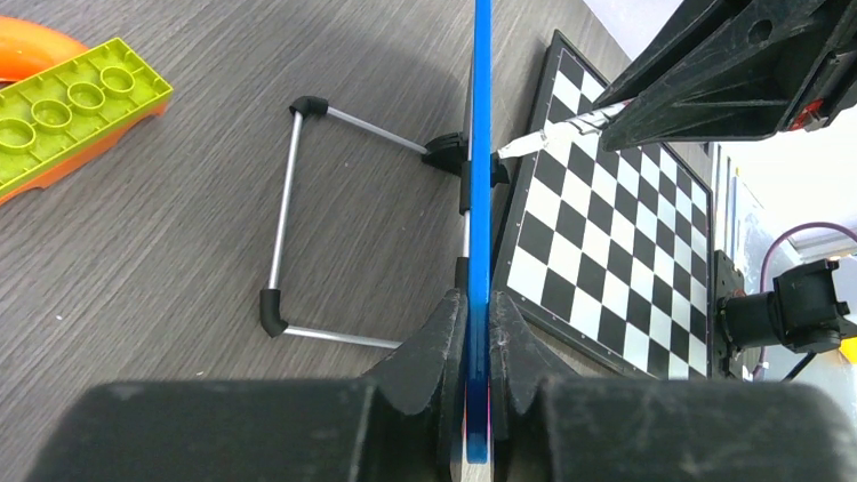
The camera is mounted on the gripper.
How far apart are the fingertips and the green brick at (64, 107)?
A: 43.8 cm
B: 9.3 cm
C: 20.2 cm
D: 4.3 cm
C
